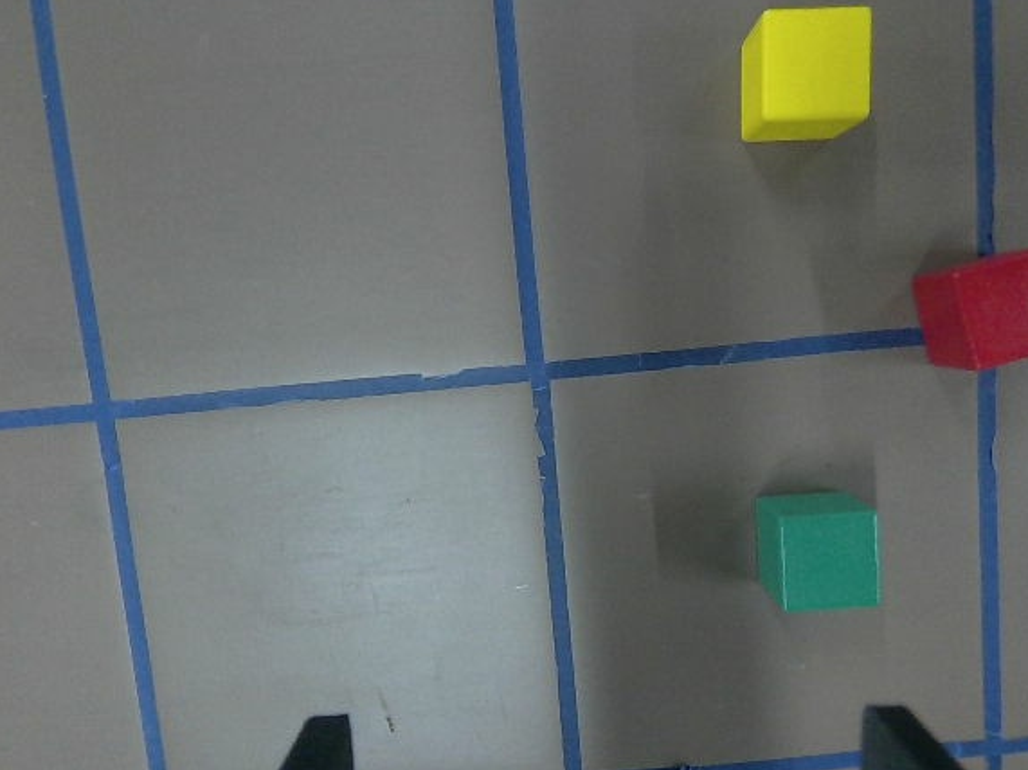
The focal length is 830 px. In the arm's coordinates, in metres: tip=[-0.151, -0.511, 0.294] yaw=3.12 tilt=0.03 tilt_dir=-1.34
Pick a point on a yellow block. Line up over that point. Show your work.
Yellow block: at (805, 56)
Where the gripper would land: (566, 487)
Offset right in the picture: about 0.112 m
Offset up in the picture: about 0.206 m
Picture right, in the arm's axes = (cos(yaw), sin(yaw)) = (cos(3.12), sin(3.12)) = (-1.000, 0.022)
Picture up, in the arm's axes = (-sin(yaw), cos(yaw)) = (-0.022, -1.000)
Move = offset right * picture right + offset up * picture up = 0.112 * (-1.000, 0.022) + 0.206 * (-0.022, -1.000) = (-0.117, -0.204) m
New position = tip + move = (-0.151, -0.511) + (-0.117, -0.204) = (-0.268, -0.715) m
Distance to move = sqrt((-0.117)^2 + (-0.204)^2) = 0.235 m
Lined up before moving (within 0.02 m)? 0.235 >= 0.02, so no
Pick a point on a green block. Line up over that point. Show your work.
Green block: at (816, 535)
Where the gripper would land: (566, 487)
Offset right in the picture: about 0.121 m
Offset up in the picture: about -0.018 m
Picture right, in the arm's axes = (cos(yaw), sin(yaw)) = (cos(3.12), sin(3.12)) = (-1.000, 0.022)
Picture up, in the arm's axes = (-sin(yaw), cos(yaw)) = (-0.022, -1.000)
Move = offset right * picture right + offset up * picture up = 0.121 * (-1.000, 0.022) + (-0.018) * (-0.022, -1.000) = (-0.121, 0.021) m
New position = tip + move = (-0.151, -0.511) + (-0.121, 0.021) = (-0.272, -0.490) m
Distance to move = sqrt((-0.121)^2 + 0.021^2) = 0.123 m
Lined up before moving (within 0.02 m)? 0.123 >= 0.02, so no
